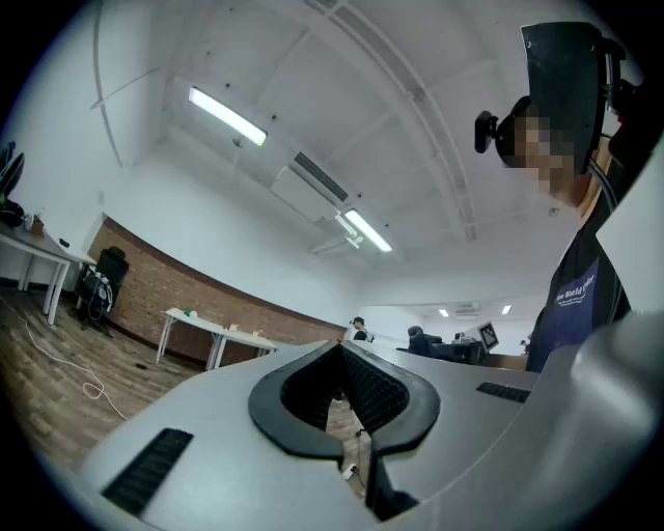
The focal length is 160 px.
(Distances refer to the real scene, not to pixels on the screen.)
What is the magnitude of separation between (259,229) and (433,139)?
3.133m

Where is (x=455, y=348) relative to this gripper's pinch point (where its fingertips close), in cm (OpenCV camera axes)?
(25.6, 13.8, 16.7)

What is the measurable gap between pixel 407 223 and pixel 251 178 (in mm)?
3082

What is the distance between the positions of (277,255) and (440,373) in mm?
3245

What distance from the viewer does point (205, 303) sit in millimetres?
2123

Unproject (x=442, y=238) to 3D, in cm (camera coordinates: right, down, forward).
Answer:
(227.5, -55.9, 303.2)

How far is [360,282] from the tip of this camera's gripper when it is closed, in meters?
4.442

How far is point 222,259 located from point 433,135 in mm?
3530

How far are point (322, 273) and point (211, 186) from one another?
2959 mm

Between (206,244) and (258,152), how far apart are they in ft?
5.672

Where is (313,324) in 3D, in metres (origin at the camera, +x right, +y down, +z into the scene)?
(-0.561, 1.421, 3.520)

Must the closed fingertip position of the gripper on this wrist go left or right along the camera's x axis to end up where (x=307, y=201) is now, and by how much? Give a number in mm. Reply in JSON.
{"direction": "left", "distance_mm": 455}

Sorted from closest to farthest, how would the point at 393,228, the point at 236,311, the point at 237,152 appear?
the point at 237,152
the point at 236,311
the point at 393,228

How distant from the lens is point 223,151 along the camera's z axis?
1.998 m

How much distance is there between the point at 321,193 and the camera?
2.067 m

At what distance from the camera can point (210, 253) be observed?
2182 millimetres

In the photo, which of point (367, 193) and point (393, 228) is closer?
point (367, 193)

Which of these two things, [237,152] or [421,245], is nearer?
[237,152]

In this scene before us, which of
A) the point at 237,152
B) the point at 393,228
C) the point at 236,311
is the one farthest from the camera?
the point at 393,228

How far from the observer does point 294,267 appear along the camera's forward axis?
10.706ft

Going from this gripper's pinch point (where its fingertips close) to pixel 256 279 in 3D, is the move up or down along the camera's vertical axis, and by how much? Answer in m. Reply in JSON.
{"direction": "down", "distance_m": 0.239}

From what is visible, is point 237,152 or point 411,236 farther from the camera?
point 411,236

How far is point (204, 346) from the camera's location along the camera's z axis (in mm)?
1945

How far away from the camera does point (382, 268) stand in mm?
4064

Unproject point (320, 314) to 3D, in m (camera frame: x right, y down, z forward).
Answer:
(-0.409, 1.185, 3.515)

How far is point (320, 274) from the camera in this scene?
145.84 inches

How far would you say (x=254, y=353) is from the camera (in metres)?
2.468
